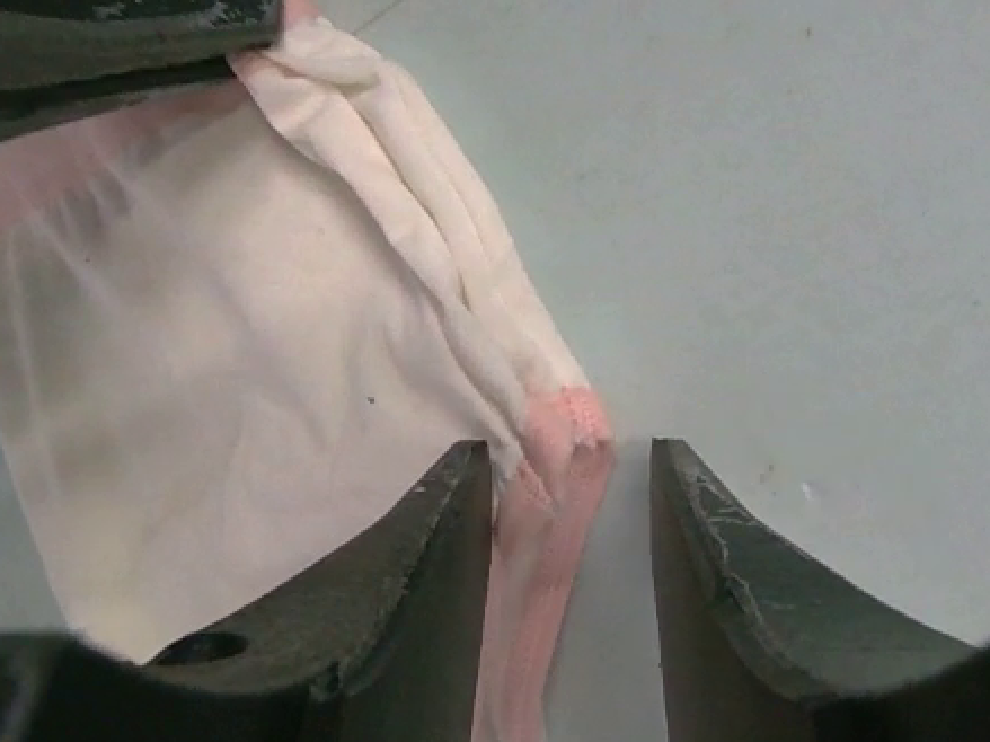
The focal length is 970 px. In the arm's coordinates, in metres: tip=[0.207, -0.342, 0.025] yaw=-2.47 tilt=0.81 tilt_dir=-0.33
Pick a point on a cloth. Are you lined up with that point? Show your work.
Cloth: at (249, 314)
Spot straight below the gripper: (595, 447)
Error right in the picture ~ -0.069 m
Error up in the picture ~ 0.016 m
Picture right, in the arm's axes = (cos(yaw), sin(yaw)) = (cos(-2.47), sin(-2.47)) = (-0.783, -0.622)
Picture up, in the arm's axes = (-sin(yaw), cos(yaw)) = (0.622, -0.783)
Move = error right * picture right + error up * picture up = -0.069 * (-0.783, -0.622) + 0.016 * (0.622, -0.783) = (0.064, 0.030) m
New position = tip + move = (0.207, -0.342) + (0.064, 0.030) = (0.271, -0.312) m
Length of the move = sqrt(0.064**2 + 0.030**2) = 0.071 m
Lined up (within 0.02 m)? 0.071 >= 0.02, so no
